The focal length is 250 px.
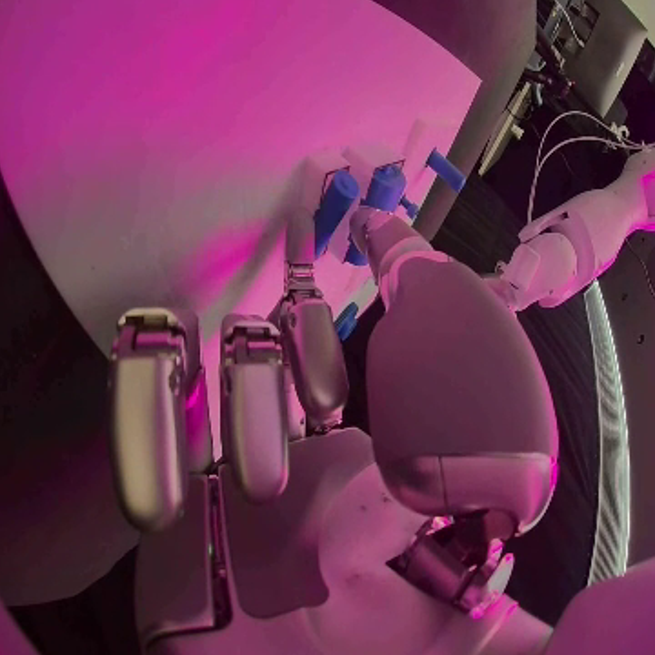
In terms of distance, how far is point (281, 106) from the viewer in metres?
0.075

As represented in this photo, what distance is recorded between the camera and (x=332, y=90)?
0.085 metres

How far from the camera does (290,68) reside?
0.066 m

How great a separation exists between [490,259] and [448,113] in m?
1.665

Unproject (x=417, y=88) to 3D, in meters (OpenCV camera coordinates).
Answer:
(0.060, -0.129, 0.124)

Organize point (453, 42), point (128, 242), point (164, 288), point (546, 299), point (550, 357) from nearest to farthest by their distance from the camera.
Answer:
point (128, 242)
point (164, 288)
point (453, 42)
point (546, 299)
point (550, 357)

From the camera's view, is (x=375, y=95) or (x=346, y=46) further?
(x=375, y=95)

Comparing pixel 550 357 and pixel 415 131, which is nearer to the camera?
pixel 415 131

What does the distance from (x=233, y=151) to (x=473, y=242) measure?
1.825 metres

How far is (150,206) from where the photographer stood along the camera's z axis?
63mm

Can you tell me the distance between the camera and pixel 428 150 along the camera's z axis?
19.0 cm

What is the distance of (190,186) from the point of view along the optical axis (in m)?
0.071

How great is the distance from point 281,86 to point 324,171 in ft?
0.125

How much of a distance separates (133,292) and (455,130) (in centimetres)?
32.9

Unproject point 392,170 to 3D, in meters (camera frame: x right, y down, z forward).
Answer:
(0.038, -0.075, 0.129)

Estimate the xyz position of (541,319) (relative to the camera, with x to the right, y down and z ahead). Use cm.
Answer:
(159.7, 0.1, 139.4)

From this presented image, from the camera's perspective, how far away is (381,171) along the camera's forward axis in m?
0.123

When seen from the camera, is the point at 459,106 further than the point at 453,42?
Yes

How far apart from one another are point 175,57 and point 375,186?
0.107 m

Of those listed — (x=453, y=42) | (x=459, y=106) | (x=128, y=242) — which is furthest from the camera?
(x=459, y=106)

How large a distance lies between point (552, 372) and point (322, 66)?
1.913m

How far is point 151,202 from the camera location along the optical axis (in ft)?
0.207

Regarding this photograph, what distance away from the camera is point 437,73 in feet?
0.417
